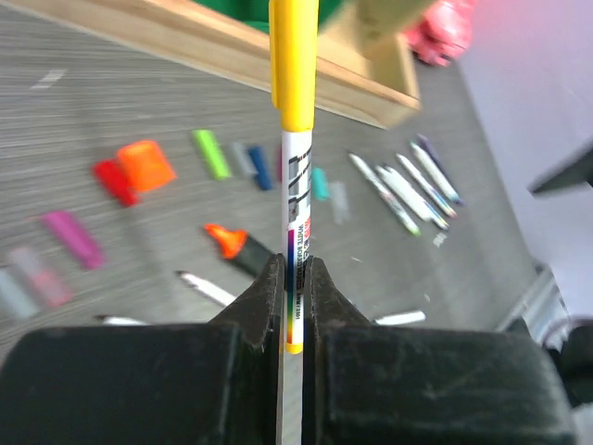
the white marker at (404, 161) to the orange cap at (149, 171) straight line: 0.33 m
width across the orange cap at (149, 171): 0.03 m
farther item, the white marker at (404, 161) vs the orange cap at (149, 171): the white marker
